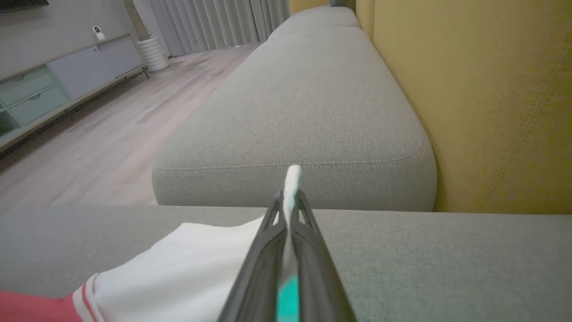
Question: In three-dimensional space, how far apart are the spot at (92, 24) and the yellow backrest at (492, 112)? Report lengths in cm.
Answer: approximately 339.1cm

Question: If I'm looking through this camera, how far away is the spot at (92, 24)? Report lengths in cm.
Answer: approximately 220.5cm

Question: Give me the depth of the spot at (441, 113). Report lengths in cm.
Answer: approximately 37.7cm

